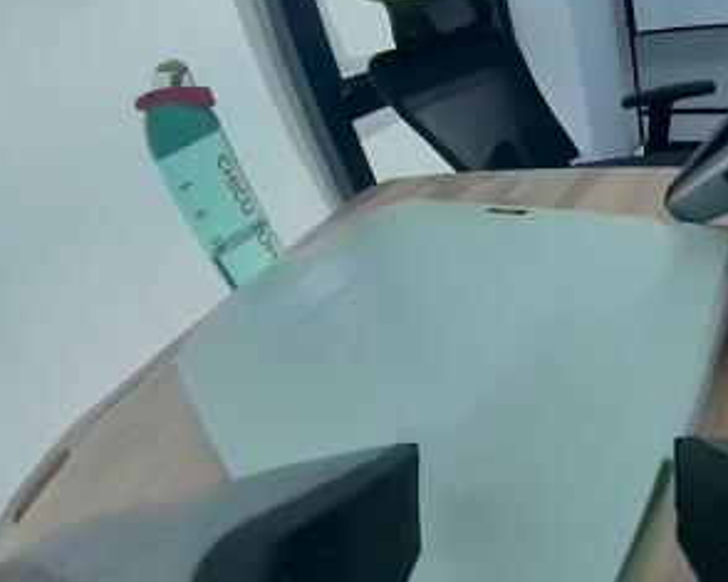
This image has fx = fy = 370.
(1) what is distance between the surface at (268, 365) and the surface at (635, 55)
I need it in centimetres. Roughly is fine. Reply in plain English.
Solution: A string stretched from the surface at (268, 365) to the surface at (635, 55) would measure 219 centimetres.
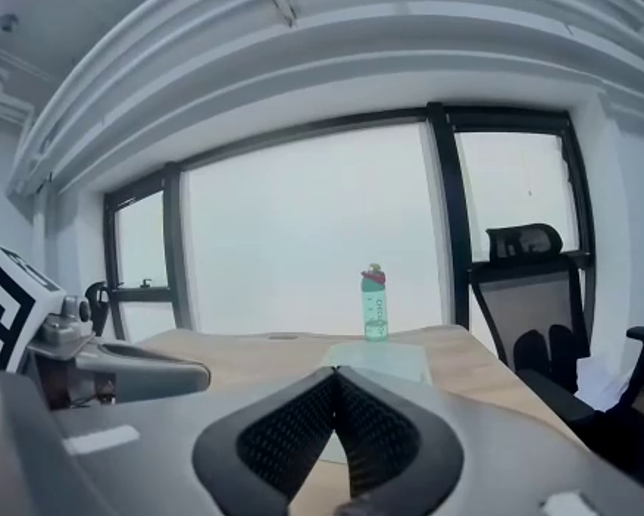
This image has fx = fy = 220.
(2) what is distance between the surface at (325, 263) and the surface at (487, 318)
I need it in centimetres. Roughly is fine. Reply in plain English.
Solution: A string stretched from the surface at (325, 263) to the surface at (487, 318) would measure 80 centimetres.
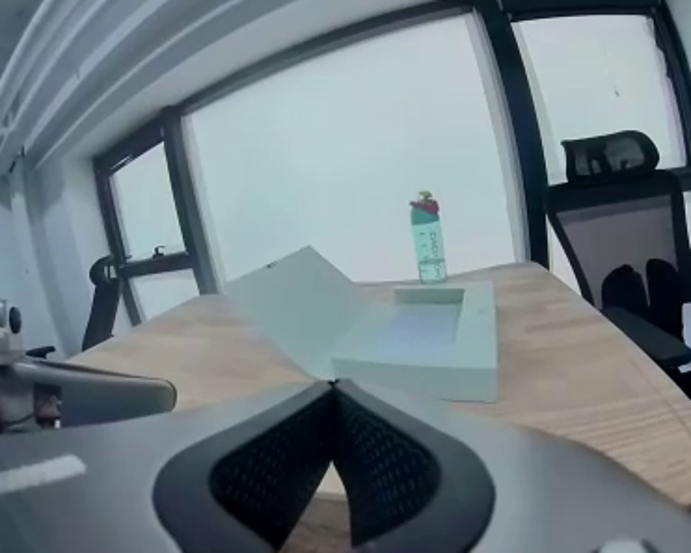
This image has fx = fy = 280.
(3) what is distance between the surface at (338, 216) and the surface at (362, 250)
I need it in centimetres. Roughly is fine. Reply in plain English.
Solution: A string stretched from the surface at (338, 216) to the surface at (362, 250) would measure 19 centimetres.
